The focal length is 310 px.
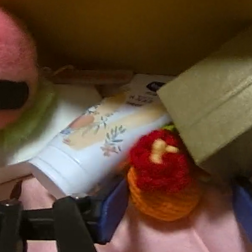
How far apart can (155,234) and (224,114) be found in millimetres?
78

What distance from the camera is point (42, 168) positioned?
154 mm

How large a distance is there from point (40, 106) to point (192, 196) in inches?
4.53

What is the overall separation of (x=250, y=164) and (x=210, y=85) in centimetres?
4.5

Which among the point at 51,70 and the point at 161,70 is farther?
the point at 51,70

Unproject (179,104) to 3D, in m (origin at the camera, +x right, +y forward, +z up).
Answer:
(0.023, 0.136, 0.010)

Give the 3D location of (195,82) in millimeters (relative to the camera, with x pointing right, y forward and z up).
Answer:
(30, 135, 19)

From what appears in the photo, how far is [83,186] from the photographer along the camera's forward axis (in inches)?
6.07

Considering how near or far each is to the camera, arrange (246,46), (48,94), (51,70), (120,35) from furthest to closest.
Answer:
1. (51,70)
2. (48,94)
3. (120,35)
4. (246,46)

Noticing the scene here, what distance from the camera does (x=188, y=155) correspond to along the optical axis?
14.0 centimetres

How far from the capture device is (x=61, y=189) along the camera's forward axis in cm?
15.1

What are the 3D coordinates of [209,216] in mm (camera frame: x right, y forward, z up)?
(42, 154, -47)

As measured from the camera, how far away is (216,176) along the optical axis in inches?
5.66

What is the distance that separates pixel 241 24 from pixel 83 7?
0.277 feet

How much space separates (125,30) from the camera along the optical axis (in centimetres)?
17.4

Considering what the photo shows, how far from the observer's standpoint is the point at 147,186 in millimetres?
133

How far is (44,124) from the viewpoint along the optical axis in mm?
203

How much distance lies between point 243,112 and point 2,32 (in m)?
0.135

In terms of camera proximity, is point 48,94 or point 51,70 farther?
point 51,70

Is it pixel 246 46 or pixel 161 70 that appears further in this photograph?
pixel 161 70

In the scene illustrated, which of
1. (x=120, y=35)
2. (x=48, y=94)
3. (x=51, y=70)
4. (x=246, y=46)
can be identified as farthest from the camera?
(x=51, y=70)

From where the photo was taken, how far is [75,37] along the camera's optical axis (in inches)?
7.78

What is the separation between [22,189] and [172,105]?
0.121 m
